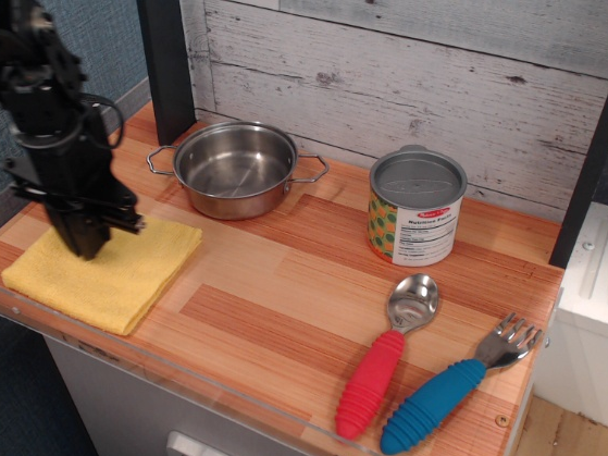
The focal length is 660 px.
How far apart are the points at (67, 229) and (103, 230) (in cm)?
2.5
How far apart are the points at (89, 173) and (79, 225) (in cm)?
3.8
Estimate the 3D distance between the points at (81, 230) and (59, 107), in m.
0.096
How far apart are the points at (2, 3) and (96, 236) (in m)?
0.174
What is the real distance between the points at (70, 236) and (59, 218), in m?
0.021
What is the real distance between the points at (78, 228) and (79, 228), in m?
0.001
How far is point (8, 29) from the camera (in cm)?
31.3
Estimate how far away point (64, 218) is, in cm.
45.7
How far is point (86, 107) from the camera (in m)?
0.415
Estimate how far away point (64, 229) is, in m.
0.461
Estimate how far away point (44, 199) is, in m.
0.446
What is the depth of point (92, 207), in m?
0.440
